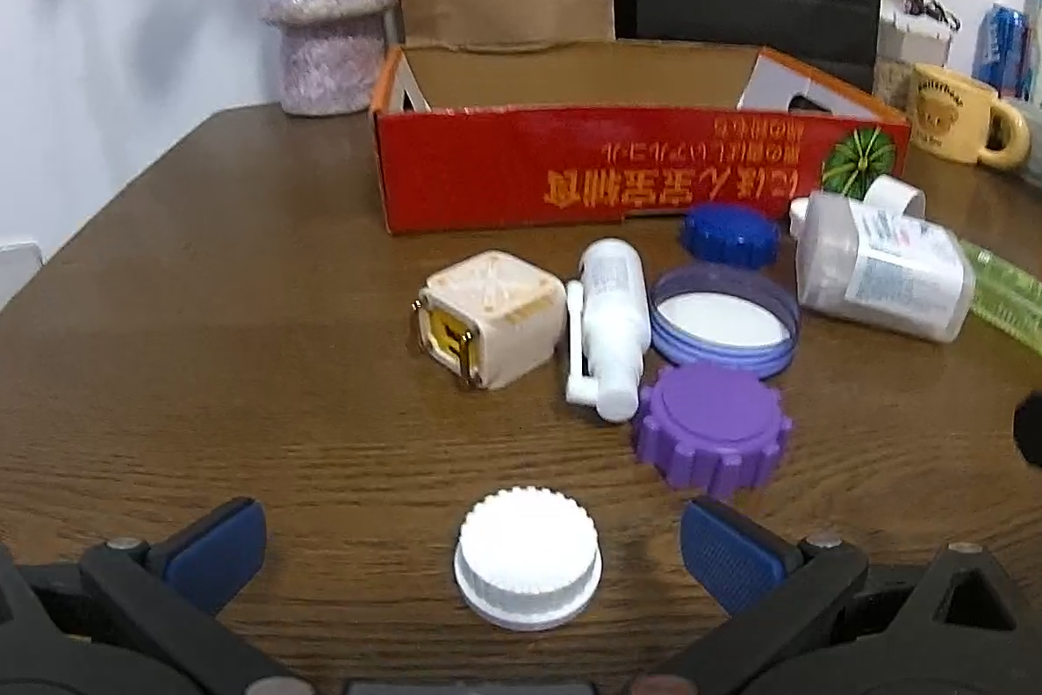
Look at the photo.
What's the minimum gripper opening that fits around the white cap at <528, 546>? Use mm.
~39 mm
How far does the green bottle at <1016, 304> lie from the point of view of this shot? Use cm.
~25.0 cm
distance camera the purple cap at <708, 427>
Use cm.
~20.1 cm
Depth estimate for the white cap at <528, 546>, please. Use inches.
~6.7 in
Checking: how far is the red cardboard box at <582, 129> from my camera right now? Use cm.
~33.0 cm
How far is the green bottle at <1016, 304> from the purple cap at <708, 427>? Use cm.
~21.3 cm
